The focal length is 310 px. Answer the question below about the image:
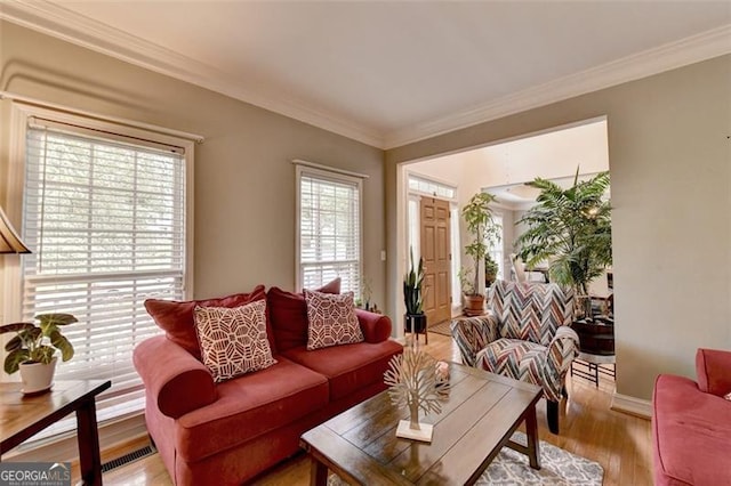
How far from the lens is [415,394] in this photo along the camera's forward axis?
50.3 inches

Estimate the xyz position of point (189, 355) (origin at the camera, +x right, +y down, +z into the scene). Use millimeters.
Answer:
(-981, 625, 1697)

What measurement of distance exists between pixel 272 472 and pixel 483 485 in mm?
1137

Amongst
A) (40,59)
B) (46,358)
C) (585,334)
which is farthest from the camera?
(585,334)

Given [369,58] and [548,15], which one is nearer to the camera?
[548,15]

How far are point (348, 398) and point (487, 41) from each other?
256 cm

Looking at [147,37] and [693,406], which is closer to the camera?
[693,406]

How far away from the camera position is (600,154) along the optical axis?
4.16 metres

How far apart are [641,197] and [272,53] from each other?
288 cm

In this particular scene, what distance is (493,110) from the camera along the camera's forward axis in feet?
9.67

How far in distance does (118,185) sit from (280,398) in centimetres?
170

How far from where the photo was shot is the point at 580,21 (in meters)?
1.87

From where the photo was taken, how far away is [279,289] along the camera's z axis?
2.56 m

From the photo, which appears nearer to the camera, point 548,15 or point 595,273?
point 548,15

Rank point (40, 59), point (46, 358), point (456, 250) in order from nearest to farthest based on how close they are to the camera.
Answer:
point (46, 358), point (40, 59), point (456, 250)

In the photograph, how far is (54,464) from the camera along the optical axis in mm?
1440

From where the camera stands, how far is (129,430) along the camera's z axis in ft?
6.41

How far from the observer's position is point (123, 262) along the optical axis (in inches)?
78.5

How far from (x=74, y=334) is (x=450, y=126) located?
3.50m

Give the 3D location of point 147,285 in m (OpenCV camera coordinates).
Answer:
(-1.49, 0.29, 2.09)

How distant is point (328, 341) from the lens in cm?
234

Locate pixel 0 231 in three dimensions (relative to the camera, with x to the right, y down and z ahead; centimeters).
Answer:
(-158, -5, 133)

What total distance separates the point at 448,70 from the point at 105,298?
289cm
